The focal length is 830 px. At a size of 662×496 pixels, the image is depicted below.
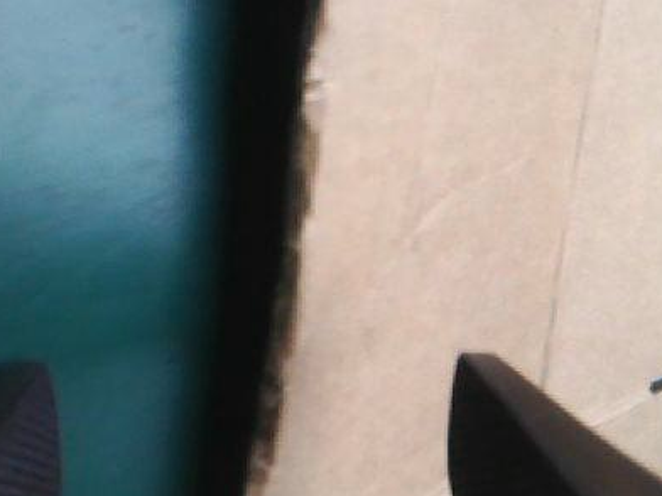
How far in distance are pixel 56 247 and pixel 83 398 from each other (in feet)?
0.09

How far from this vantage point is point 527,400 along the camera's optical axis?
10.5cm

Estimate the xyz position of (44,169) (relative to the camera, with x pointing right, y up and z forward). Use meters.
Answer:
(-0.042, 0.012, 0.120)

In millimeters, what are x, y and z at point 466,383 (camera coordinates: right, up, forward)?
(17, -18, 113)

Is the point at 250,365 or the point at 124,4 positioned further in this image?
the point at 250,365

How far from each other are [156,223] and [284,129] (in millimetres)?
29

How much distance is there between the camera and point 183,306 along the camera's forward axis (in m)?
0.14

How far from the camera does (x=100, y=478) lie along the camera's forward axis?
0.470 feet

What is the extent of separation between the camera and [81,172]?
4.91 inches

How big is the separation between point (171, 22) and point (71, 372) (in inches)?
2.31

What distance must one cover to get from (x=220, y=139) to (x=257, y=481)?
0.07 metres

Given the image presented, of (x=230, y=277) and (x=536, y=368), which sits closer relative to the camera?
(x=230, y=277)

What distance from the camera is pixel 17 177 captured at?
0.12m

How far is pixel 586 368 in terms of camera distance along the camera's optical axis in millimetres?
240

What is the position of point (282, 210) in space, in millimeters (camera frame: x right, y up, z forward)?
(-9, 7, 153)

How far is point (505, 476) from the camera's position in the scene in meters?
0.10

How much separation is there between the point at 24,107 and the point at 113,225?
2.5cm

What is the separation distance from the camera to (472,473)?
11.3cm

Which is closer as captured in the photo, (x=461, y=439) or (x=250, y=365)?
(x=461, y=439)

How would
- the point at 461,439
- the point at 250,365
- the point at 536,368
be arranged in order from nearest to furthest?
the point at 461,439 → the point at 250,365 → the point at 536,368

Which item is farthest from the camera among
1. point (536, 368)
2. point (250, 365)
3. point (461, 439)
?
point (536, 368)

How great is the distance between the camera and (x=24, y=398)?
0.10 m

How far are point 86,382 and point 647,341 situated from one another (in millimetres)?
182
